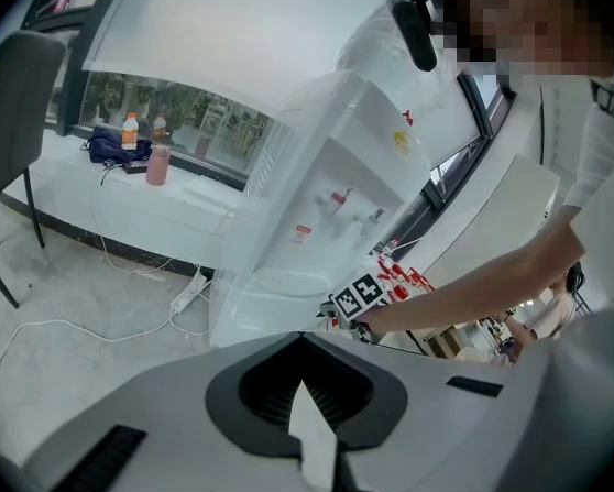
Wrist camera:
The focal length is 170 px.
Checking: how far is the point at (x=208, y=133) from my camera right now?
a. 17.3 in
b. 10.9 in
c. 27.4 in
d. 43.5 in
c
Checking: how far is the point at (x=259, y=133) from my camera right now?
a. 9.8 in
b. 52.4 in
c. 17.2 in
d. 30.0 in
d
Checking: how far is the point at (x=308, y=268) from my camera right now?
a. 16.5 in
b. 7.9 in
a
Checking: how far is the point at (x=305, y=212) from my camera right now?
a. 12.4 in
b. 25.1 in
a
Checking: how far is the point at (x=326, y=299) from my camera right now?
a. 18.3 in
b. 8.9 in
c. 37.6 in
a
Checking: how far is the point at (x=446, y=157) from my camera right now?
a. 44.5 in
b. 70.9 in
a
